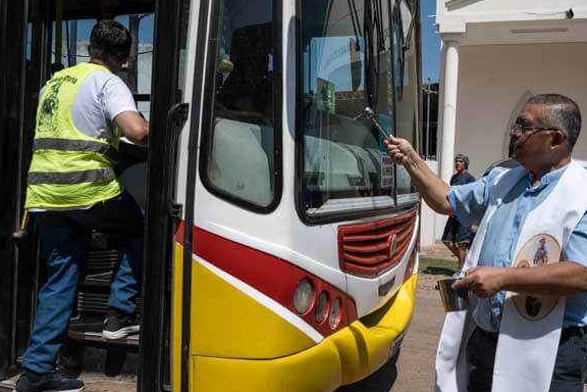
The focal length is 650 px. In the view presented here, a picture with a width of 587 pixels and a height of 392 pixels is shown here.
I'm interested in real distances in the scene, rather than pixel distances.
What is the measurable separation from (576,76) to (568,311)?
13217 mm

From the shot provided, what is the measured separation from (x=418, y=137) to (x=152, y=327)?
298cm

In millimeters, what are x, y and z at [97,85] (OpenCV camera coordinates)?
(-921, -521, 3096)

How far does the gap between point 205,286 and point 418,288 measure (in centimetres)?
629

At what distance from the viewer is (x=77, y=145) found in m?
3.10

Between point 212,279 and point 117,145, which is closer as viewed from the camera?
point 212,279

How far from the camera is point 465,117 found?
48.7 feet

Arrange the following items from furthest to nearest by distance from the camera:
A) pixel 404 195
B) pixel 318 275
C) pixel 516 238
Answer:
pixel 404 195
pixel 318 275
pixel 516 238

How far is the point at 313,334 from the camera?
2.83 metres

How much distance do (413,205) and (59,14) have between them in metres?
2.72

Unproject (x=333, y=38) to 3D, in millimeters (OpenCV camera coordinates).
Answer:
(203, -791, 3235)

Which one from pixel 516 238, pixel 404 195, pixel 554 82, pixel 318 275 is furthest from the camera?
pixel 554 82

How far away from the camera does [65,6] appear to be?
483 centimetres

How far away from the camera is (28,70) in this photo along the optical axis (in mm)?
3425

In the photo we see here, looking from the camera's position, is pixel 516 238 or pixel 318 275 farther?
pixel 318 275

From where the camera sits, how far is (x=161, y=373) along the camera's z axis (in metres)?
2.82

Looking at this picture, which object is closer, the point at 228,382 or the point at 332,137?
the point at 228,382

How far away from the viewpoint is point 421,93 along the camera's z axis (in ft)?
18.0

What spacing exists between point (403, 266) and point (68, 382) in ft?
6.68

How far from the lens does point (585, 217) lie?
2209 mm

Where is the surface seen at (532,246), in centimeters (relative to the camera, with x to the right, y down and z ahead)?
(85, 18, 226)

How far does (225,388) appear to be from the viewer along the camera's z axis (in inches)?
104

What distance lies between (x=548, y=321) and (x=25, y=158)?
264 cm
